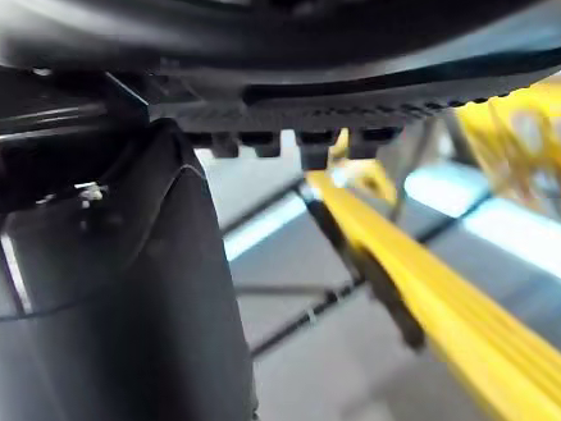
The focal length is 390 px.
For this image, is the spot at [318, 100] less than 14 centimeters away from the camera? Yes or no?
yes
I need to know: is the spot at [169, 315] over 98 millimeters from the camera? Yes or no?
no
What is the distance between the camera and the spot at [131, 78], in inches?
2.8 inches
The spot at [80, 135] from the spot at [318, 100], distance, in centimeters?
4.9 centimeters
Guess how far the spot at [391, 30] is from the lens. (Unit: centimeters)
6.5 centimeters
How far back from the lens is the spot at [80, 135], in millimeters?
70 millimeters
